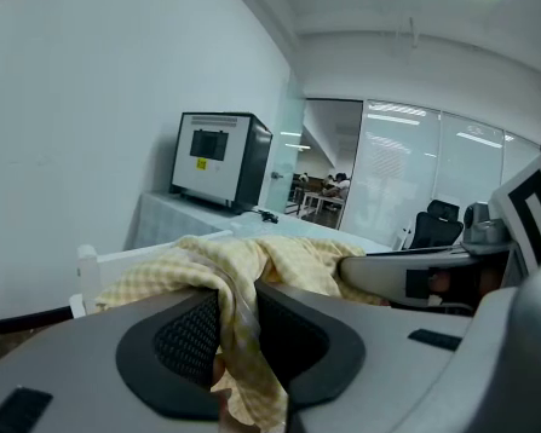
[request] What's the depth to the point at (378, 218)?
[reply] 2448 mm.
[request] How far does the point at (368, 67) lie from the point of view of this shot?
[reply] 2037 mm.
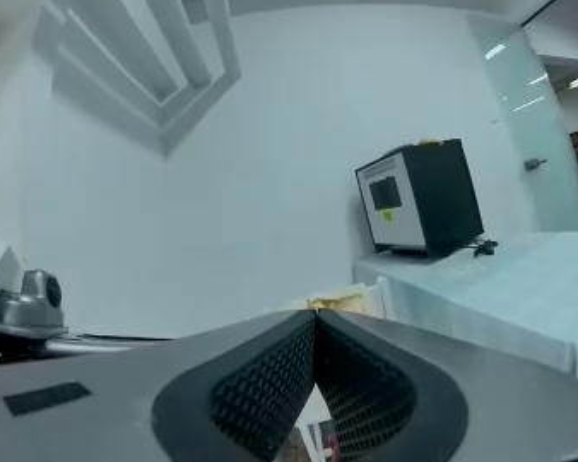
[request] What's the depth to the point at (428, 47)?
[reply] 1440 mm.
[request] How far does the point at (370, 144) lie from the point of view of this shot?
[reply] 1455 mm.
